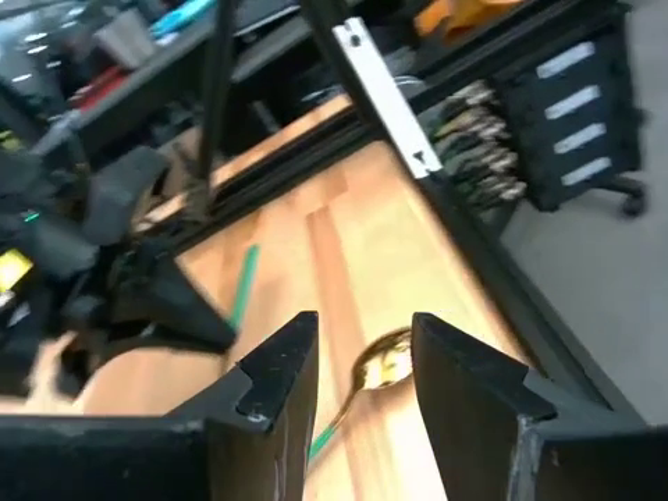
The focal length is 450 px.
Of the surface at <312, 457> and the surface at <528, 398>, the one with the larger depth is the surface at <312, 457>.
The surface at <21, 274> appears at a camera distance of 21.9 cm.
Of the surface at <173, 81> and the spoon at <383, 365>, the camera is farther from the surface at <173, 81>.
The range from the camera to the surface at <337, 379> is 25.9 cm.
In camera coordinates, the surface at <542, 366> has a depth of 20.4 cm.
The surface at <113, 260> has a depth from the camera of 24.5 cm.
distance from the surface at <337, 379> to the spoon at <383, 365> is roughly 3.4 cm
